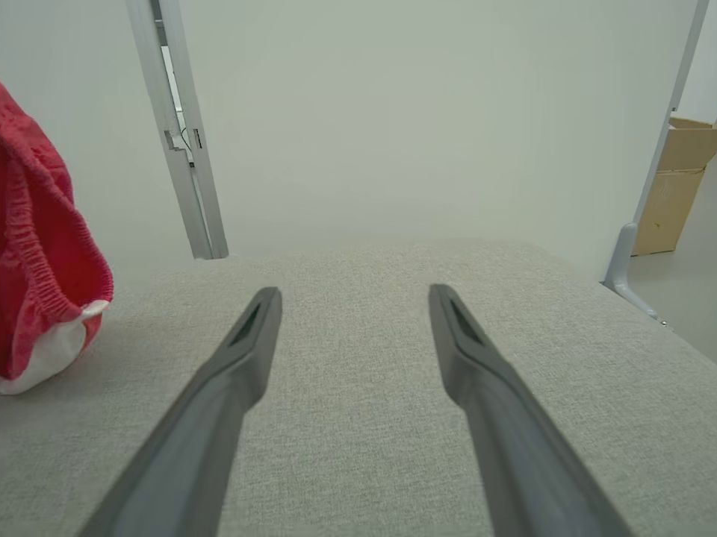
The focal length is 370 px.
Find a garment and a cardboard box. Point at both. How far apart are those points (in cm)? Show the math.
Garment: at (4, 269), depth ≈ 22.2 cm
Cardboard box: at (694, 140), depth ≈ 104.8 cm
Difference across the image ≈ 131.8 cm
Depth difference = 104.8 - 22.2 = 82.6 cm
Distance = √(difference across the image² + depth difference²) = √(131.8² + 82.6²) = 155.5 cm
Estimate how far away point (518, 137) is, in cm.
75.5
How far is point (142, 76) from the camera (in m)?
0.631
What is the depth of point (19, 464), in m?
0.221
